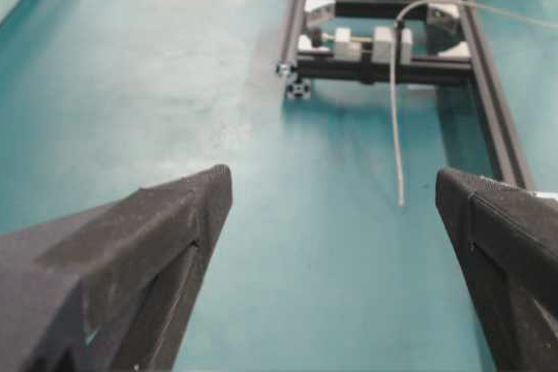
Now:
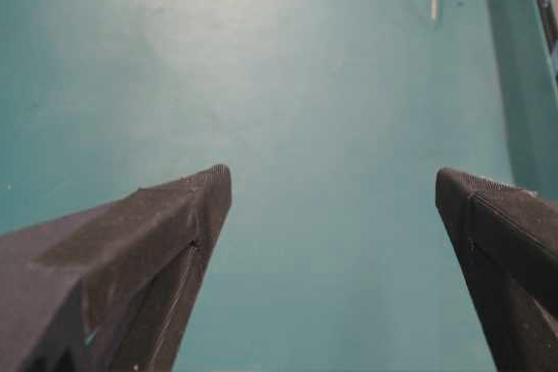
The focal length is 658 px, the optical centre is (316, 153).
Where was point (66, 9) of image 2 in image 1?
[53, 202]
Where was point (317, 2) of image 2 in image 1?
[291, 188]
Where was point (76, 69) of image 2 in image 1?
hidden
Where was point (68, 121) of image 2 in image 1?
hidden
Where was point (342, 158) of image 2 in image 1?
[317, 353]
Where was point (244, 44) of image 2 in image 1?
[222, 234]
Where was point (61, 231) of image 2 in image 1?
on the gripper
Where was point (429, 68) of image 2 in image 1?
[398, 254]
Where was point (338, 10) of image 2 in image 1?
[311, 196]
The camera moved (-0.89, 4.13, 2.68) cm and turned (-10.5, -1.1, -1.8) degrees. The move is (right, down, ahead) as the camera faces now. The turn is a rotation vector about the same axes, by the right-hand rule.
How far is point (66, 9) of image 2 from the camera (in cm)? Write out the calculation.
Match in image 1: (53, 202)
Lens distortion: small
Corrected for the turn = (53, 202) rotated by (10.5, 1.1, 1.8) degrees = (67, 73)
Parallax in y = 73 - 9 = 64 px
Pixels from centre = 73 - 153 = -80 px
Depth = (focal length * move down - pixels from centre * move ahead) / parallax = (658 * 4.13 - (-80) * 2.68) / 64 = (2717.54 - (-214.4)) / 64 = 2931.94 / 64 = 45.8 cm
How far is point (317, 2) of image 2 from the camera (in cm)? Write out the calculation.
Match in image 1: (291, 188)
Lens distortion: small
Corrected for the turn = (291, 188) rotated by (10.5, 1.1, 1.8) degrees = (304, 66)
Parallax in y = 66 - 2 = 64 px
Pixels from centre = 66 - 153 = -87 px
Depth = (focal length * move down - pixels from centre * move ahead) / parallax = (658 * 4.13 - (-87) * 2.68) / 64 = (2717.54 - (-233.16)) / 64 = 2950.7 / 64 = 46.1 cm
